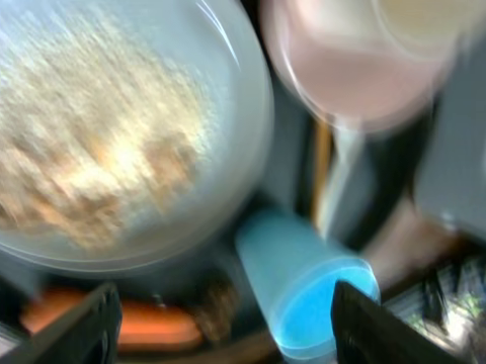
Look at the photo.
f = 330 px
To point right at the plate @ (228, 112), I need to shift 0 mm right and 19 mm up.
Along the tool axis, the plate @ (228, 112) sits beyond the tool tip by 142 mm.
